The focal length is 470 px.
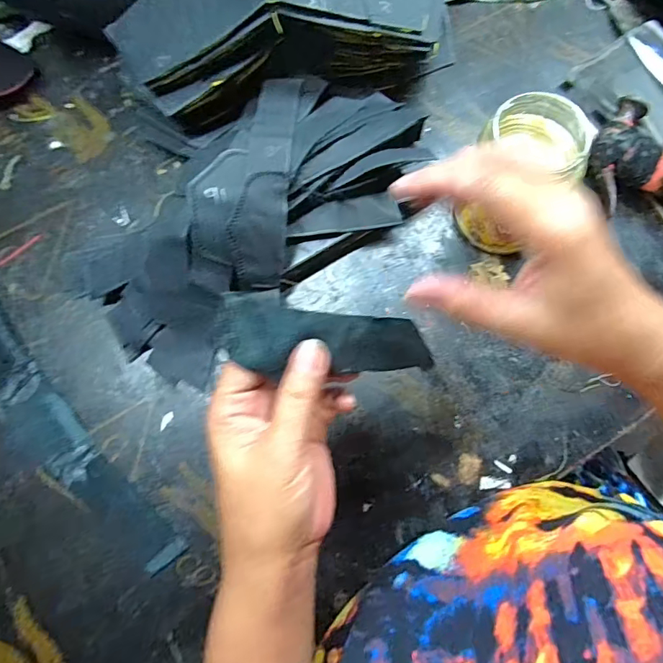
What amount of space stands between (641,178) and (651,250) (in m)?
0.067

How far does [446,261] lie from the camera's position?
401mm

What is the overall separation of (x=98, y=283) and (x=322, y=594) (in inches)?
11.66

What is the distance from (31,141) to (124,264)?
0.187 metres

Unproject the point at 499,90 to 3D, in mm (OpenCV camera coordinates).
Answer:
(173, -247, 425)

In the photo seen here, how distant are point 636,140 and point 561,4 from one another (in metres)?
0.206

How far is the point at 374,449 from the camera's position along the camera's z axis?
0.382 m

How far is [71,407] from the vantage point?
41.9cm

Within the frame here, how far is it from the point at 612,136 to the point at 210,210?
354mm

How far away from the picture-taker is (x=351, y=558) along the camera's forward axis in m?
0.369

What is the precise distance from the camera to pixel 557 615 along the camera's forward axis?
8.37 inches

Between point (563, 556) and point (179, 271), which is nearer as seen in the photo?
point (563, 556)

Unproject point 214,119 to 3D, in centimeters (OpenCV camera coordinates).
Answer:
(-10.3, -19.6, 42.3)

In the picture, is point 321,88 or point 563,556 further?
point 321,88

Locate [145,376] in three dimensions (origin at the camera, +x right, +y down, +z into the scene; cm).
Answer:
(-14.4, 3.0, 41.4)

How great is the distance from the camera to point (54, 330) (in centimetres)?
43.4

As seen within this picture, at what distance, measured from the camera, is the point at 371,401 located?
386mm

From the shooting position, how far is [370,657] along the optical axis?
27.3 centimetres

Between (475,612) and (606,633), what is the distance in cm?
8.1

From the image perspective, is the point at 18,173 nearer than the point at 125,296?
No

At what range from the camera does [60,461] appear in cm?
41.1

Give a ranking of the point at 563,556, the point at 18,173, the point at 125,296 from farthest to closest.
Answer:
the point at 18,173 → the point at 125,296 → the point at 563,556

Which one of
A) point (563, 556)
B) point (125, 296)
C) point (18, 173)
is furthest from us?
point (18, 173)
